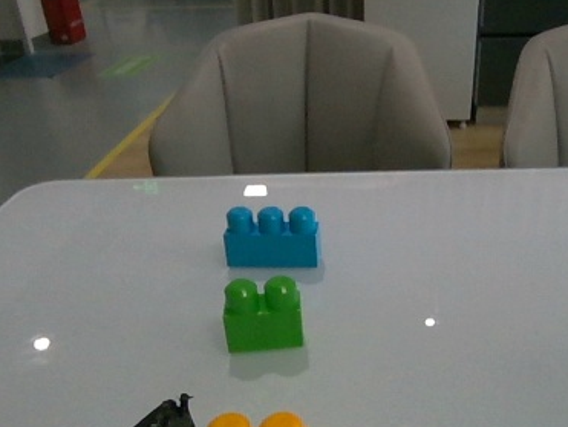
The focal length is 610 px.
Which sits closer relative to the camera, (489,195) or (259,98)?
(489,195)

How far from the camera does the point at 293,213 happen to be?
62.8 cm

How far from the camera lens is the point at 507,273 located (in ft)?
1.986

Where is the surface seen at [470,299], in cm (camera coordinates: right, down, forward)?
(17.9, 8.2, 56.7)

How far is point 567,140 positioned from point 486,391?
636 mm

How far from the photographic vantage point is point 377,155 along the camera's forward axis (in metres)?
1.018

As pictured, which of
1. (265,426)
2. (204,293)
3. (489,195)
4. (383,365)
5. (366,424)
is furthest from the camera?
(489,195)

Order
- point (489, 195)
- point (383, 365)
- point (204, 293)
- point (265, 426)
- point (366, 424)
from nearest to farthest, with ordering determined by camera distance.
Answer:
point (265, 426) → point (366, 424) → point (383, 365) → point (204, 293) → point (489, 195)

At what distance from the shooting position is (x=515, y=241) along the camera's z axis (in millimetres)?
667

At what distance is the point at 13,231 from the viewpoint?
78.9 centimetres

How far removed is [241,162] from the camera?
1.096 meters

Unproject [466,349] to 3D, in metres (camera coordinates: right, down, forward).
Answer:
(0.154, 0.115, 0.498)

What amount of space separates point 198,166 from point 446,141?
405mm

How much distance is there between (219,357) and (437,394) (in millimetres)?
185

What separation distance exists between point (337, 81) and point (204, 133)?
235 millimetres

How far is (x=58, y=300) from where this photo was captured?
633mm

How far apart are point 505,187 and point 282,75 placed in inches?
16.98

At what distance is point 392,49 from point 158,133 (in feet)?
1.317

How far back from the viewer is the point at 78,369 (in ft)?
1.732

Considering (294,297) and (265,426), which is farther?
(294,297)

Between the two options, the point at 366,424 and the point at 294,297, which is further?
the point at 294,297

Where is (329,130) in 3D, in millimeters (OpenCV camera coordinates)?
(80, -139, 1051)

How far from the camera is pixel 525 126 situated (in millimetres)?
921
